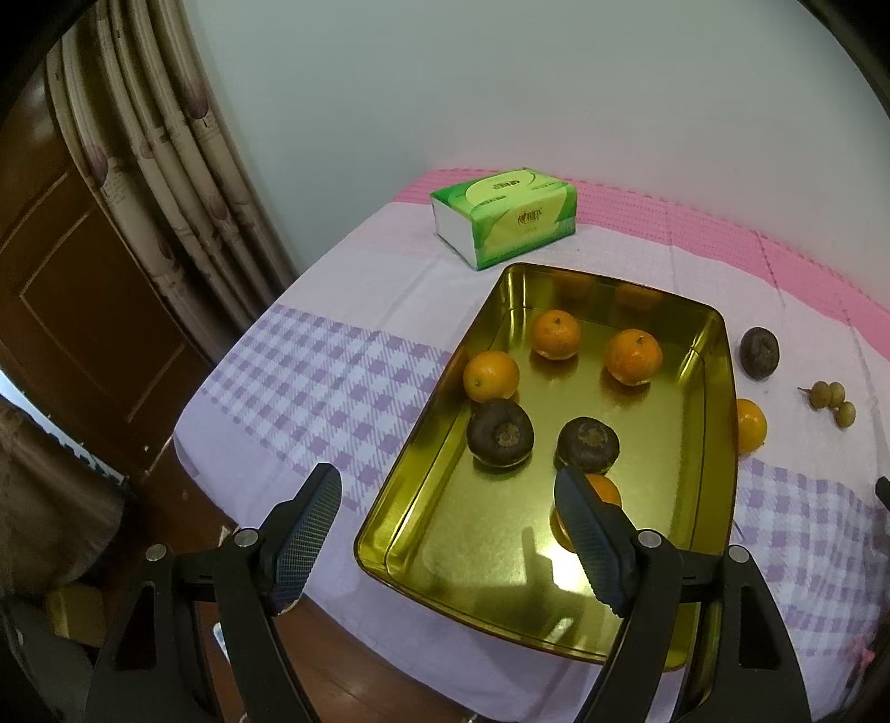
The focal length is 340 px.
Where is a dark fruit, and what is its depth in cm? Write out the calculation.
Pixel: (499, 430)
Endpoints: (500, 399), (500, 468)
Apparent size = 468 − 399 = 69 px
True size ≈ 4.0 cm
Distance = focal length × true size / apparent size = 340 × 4.0 / 69 = 19.7 cm
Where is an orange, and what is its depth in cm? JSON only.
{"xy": [634, 357], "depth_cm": 20.3}
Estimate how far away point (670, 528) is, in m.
0.16
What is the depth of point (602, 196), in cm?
40.3
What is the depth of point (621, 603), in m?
0.06
